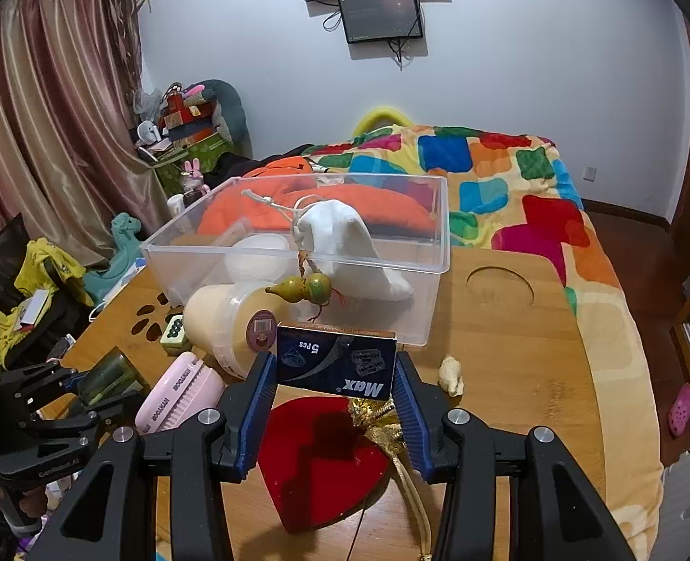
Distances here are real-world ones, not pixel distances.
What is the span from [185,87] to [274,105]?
29.03 inches

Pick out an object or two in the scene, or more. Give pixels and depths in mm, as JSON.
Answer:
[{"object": "red pouch", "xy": [325, 462], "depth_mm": 136}, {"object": "dark blue Max box", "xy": [336, 367], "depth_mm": 112}, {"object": "small gourd charm", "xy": [307, 286], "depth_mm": 180}, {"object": "white cloth bag", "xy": [350, 241], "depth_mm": 175}]

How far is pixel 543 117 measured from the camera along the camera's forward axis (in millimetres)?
1203

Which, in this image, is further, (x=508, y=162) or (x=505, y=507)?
(x=508, y=162)

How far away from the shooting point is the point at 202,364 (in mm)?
155

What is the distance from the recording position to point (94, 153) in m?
1.207

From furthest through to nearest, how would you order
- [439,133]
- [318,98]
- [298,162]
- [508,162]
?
1. [318,98]
2. [439,133]
3. [508,162]
4. [298,162]

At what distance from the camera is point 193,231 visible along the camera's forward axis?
288 millimetres

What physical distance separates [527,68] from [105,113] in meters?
2.462

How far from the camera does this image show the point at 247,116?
1.656 m

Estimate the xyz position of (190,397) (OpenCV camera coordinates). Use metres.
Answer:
(-0.081, 0.061, 0.133)

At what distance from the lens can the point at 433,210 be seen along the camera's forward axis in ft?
0.975

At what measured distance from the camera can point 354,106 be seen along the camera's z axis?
150.1 centimetres

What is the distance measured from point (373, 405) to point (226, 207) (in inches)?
11.50

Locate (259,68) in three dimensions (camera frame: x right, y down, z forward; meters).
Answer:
(-0.498, -1.290, 1.417)

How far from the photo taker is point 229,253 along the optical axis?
20.1 cm

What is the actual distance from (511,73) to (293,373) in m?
1.758

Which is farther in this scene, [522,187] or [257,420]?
[522,187]
